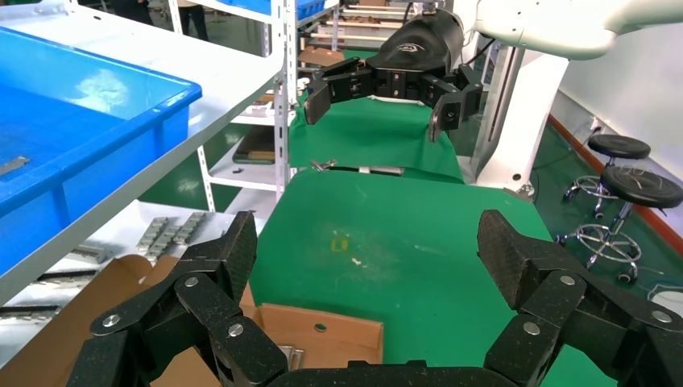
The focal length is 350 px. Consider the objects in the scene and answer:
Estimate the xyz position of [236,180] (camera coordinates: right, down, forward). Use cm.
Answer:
(-51.3, -8.5, 169.6)

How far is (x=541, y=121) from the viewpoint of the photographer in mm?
1692

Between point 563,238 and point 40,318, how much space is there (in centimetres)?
233.7

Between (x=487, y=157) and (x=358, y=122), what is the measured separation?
0.899 meters

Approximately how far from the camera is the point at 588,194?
2.497 metres

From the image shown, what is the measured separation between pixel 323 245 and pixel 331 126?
77.7 centimetres

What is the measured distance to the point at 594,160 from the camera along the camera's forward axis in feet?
9.127

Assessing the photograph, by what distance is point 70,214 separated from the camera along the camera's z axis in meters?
0.275

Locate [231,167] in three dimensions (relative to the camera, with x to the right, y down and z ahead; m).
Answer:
(-0.566, -0.156, 1.789)

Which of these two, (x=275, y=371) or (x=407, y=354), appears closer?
(x=275, y=371)

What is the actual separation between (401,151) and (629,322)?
1.347 metres

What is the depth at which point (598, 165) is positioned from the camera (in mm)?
2734

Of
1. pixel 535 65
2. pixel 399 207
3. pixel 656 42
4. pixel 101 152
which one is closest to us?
pixel 101 152

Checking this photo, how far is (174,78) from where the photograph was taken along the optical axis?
0.395m

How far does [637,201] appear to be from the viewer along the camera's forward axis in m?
1.567

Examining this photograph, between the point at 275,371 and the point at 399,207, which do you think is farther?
the point at 399,207

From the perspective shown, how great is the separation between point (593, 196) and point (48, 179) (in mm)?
3005

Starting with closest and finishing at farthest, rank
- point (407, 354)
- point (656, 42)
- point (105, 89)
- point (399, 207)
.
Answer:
point (105, 89), point (407, 354), point (399, 207), point (656, 42)

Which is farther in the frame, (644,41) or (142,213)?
(644,41)

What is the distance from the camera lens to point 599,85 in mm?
2789

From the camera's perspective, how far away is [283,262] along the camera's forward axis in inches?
25.26

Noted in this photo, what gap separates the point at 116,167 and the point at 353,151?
3.768ft

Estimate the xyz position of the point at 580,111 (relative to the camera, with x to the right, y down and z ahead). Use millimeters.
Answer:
(2057, -745, 3003)
